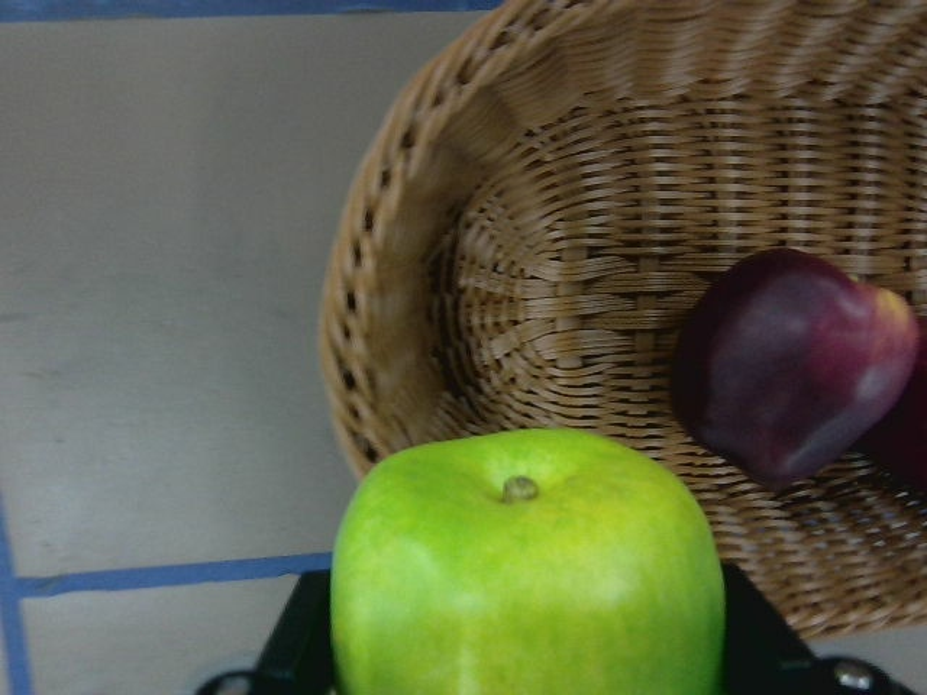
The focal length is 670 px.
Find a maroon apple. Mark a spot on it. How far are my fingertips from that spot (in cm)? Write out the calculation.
Where the fingertips would meet: at (516, 590), depth ≈ 16.0 cm
Maroon apple: at (793, 358), depth ≈ 23.1 cm
Forward = object depth - fingertip depth = 23.1 - 16.0 = 7.1 cm
Right of the fingertips ≈ 10.0 cm
Down from the fingertips ≈ -5.4 cm
Straight-line distance = √(forward² + right² + down²) = √(7.1² + 10.0² + (-5.4)²) = 13.4 cm
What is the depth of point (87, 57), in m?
0.261
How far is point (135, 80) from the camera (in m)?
0.264
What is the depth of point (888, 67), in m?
0.268
